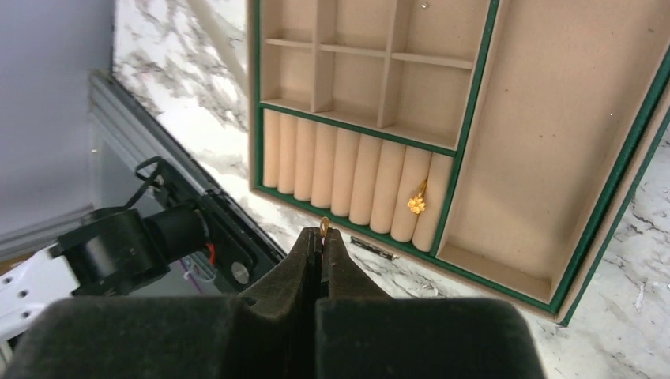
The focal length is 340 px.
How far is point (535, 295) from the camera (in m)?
0.178
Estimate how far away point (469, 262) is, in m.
0.199
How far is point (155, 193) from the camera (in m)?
0.485
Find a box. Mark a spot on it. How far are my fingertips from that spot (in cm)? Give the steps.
Where the fingertips would meet: at (324, 235), depth ≈ 14.9 cm
Box: at (478, 106), depth ≈ 16.6 cm
Ahead = object depth − fingertip depth = 16.6 − 14.9 = 1.7 cm
Right of the fingertips ≈ 7.4 cm
Down from the fingertips ≈ -6.0 cm
Total distance = √(ahead² + right² + down²) = √(1.7² + 7.4² + (-6.0)²) = 9.7 cm
